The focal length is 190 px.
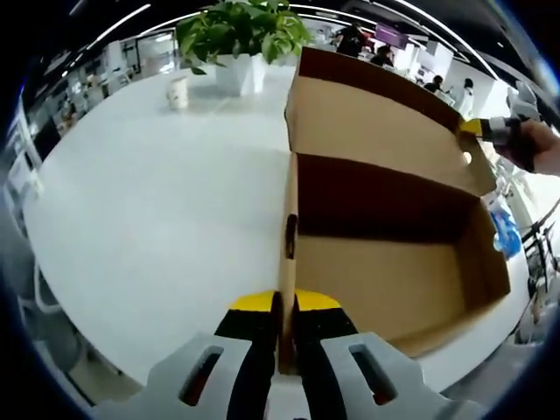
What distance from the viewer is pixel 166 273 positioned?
0.158 metres

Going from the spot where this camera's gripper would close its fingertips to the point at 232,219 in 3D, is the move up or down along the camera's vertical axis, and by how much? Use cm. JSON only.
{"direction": "up", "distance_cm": 3.9}

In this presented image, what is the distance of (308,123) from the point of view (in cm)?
15.8

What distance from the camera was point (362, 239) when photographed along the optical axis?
0.646 ft

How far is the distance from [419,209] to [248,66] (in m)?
0.474

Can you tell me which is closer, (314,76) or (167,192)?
(314,76)

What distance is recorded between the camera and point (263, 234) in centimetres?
20.0

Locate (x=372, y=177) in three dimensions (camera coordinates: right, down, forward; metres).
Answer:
(0.077, -0.028, 0.153)

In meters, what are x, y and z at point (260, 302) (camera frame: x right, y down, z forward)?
(-0.014, 0.051, 0.091)

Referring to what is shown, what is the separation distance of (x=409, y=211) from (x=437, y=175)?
57mm

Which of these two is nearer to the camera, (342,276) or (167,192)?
(342,276)

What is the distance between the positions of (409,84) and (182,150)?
378mm

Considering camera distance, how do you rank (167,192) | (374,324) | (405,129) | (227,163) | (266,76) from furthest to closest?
(266,76) > (227,163) > (167,192) > (405,129) > (374,324)

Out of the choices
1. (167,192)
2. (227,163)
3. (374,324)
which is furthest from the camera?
(227,163)

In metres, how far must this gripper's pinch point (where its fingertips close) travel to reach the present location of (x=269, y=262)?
0.059

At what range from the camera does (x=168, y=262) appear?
0.544 feet

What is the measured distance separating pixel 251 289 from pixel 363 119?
21.0cm

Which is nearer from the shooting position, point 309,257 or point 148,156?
point 309,257

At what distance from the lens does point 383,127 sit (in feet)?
0.564

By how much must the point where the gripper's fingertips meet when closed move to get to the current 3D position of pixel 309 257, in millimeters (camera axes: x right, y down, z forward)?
(25, -2, 56)

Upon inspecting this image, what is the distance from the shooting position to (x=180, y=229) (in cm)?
19.0

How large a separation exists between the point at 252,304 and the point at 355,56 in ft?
10.012

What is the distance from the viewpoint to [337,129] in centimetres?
16.0

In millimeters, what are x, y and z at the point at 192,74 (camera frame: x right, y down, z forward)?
(-456, -654, 641)

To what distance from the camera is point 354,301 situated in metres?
0.156

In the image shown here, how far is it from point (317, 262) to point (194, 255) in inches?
5.05

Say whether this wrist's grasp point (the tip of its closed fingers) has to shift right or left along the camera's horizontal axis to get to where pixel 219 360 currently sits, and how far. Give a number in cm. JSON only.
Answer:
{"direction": "left", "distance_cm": 2.1}
